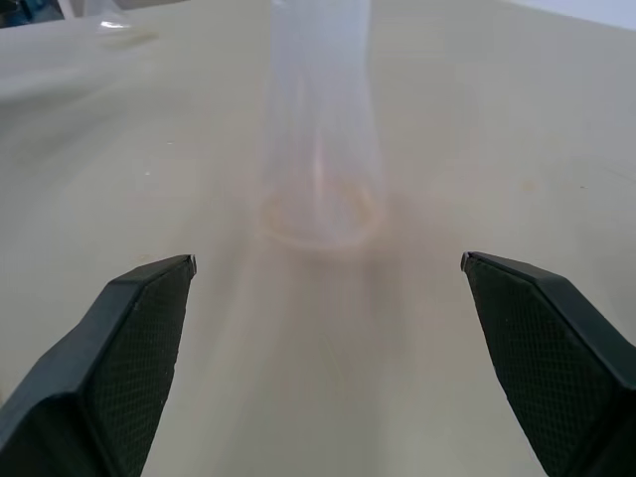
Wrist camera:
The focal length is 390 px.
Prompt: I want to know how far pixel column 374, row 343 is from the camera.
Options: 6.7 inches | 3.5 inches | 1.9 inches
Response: 6.7 inches

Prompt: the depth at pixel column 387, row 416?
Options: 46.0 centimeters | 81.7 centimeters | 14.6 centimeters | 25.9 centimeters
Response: 14.6 centimeters

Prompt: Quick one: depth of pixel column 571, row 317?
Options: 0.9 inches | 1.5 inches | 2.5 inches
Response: 2.5 inches

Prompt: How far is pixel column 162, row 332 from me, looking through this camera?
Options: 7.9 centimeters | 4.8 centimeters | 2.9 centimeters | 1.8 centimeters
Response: 7.9 centimeters

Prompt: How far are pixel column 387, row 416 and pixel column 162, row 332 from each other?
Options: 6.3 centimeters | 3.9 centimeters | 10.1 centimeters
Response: 10.1 centimeters

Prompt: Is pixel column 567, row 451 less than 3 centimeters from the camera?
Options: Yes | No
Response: No

